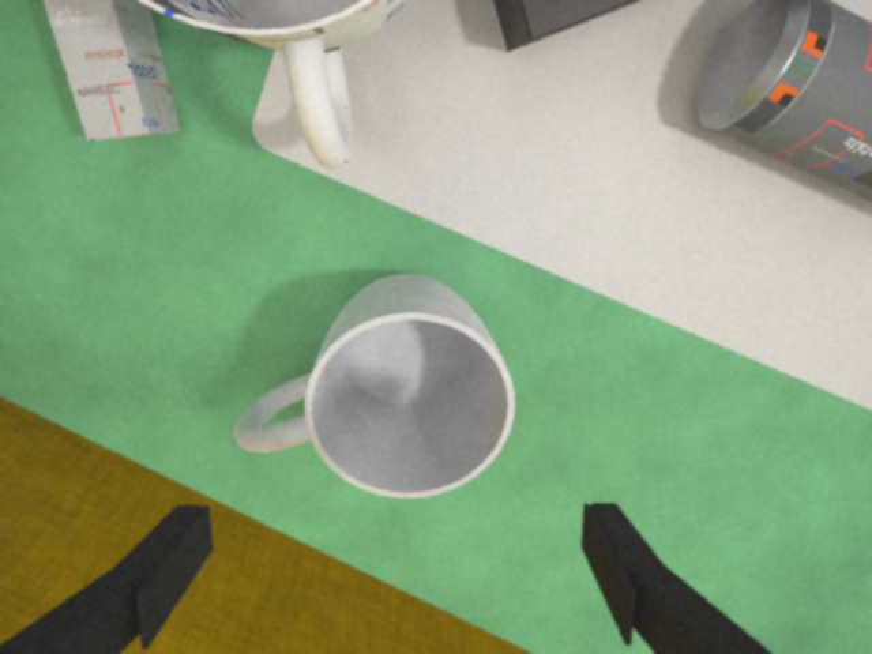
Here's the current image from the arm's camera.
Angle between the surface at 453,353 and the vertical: 90°
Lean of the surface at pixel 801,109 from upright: 61°
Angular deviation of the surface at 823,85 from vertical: 81°
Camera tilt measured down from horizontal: 69°
